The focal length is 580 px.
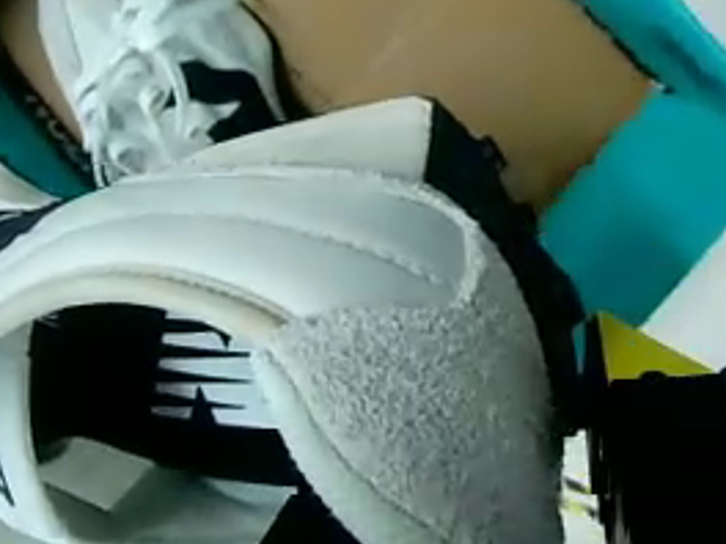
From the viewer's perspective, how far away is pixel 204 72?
0.907 ft

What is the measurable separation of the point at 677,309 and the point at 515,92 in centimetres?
111.7

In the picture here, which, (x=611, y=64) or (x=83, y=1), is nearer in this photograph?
(x=83, y=1)

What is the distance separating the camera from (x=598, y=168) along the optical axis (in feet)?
1.024

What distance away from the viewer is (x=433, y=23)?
30.7 centimetres

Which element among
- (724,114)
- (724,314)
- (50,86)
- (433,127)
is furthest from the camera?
(724,314)

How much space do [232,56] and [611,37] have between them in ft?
0.688

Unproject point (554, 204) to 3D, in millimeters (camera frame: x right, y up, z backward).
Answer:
(115, 40, -339)

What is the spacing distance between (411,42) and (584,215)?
0.138m

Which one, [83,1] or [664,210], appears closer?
[664,210]

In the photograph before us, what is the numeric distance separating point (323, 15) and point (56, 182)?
19.8 cm

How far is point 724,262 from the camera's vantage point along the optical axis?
1156 millimetres

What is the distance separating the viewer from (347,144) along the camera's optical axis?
0.124m

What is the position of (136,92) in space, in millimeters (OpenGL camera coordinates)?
(-113, 75, -257)

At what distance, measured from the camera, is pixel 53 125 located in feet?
1.155

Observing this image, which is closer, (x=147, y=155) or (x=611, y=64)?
(x=147, y=155)

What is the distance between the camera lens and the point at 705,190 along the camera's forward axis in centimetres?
20.8

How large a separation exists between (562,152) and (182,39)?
0.737ft

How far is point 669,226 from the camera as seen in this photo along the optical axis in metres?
0.219

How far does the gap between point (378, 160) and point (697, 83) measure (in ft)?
0.569

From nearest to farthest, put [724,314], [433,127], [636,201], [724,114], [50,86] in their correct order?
[433,127] → [724,114] → [636,201] → [50,86] → [724,314]

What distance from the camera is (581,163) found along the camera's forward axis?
328mm

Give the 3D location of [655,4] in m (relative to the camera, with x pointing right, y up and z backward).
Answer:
(0.101, 0.093, -0.169)
